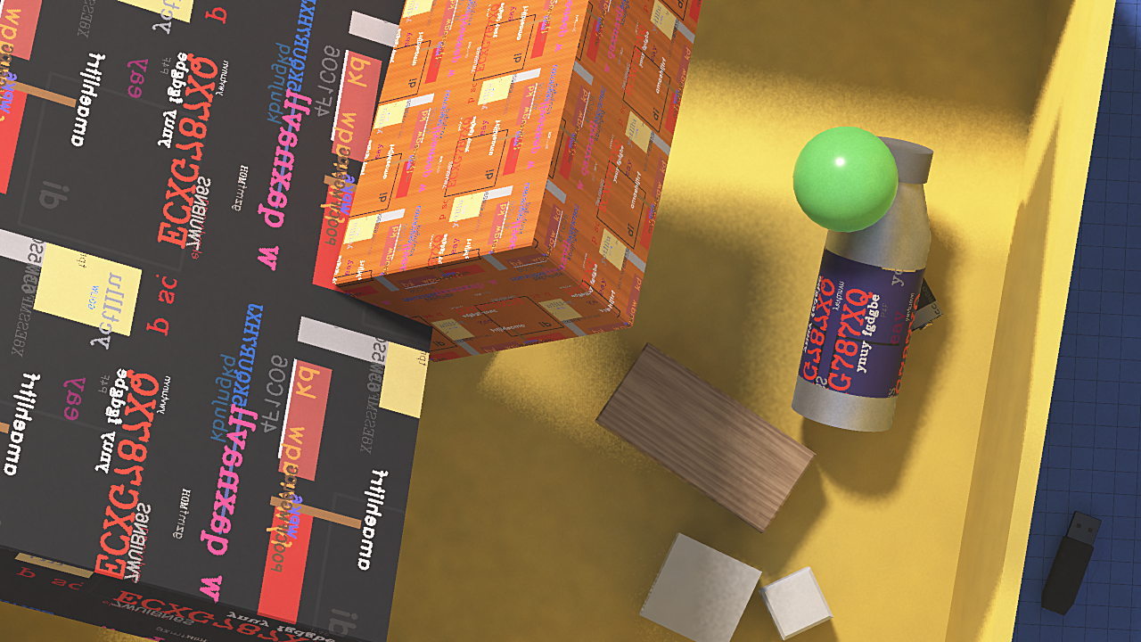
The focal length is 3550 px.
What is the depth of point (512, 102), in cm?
132.9
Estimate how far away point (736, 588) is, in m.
1.497
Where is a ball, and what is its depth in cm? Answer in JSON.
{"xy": [845, 179], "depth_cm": 144.4}
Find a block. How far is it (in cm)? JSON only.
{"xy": [705, 438], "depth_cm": 150.9}
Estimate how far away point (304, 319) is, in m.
1.334
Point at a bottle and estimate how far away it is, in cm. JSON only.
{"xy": [867, 308], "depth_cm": 148.5}
